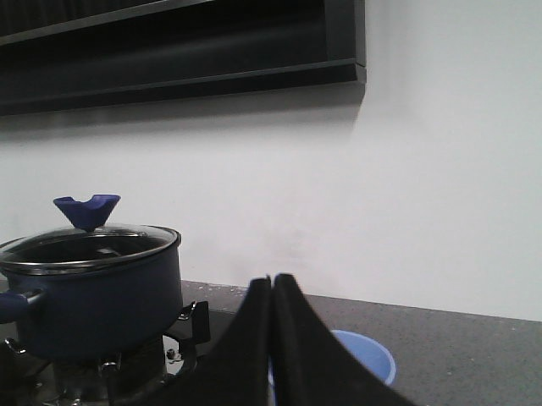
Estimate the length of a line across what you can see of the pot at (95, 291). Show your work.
True size: about 14.5 cm
Edges: (88, 201), (92, 358)
Apparent size = sqrt((92 - 88)^2 + (358 - 201)^2) = 157 px
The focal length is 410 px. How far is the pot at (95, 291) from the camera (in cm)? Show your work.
Depth = focal length * true size / apparent size = 410 * 14.5 / 157 = 37.9 cm
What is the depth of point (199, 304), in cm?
46.4
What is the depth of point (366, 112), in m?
0.550
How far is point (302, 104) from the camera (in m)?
0.584
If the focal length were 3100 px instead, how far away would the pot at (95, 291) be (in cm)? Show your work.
Depth = focal length * true size / apparent size = 3100 * 14.5 / 157 = 286.3 cm
